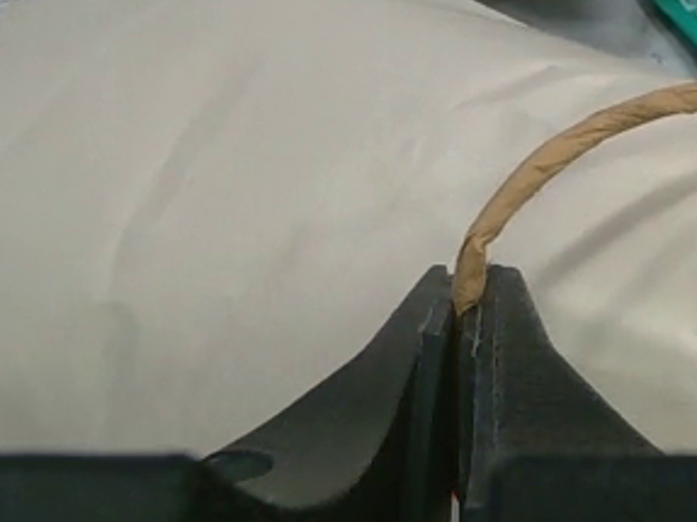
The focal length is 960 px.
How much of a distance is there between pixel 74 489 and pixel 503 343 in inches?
3.02

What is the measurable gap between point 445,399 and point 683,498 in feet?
0.204

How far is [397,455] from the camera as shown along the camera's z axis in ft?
0.260

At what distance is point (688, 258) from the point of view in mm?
159

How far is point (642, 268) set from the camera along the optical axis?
0.522ft

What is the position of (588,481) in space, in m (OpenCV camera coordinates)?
(0.008, 0.008, 0.033)

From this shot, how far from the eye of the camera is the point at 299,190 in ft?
0.675

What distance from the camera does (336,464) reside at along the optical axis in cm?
7.7

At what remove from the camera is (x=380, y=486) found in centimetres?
7.0

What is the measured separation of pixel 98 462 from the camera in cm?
3.7

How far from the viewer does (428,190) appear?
19.6cm

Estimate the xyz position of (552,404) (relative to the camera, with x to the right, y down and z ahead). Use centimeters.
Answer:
(1.9, 1.3, 8.9)

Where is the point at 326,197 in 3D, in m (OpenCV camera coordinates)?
(-0.004, -0.013, 0.203)

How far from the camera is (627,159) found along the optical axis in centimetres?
17.2
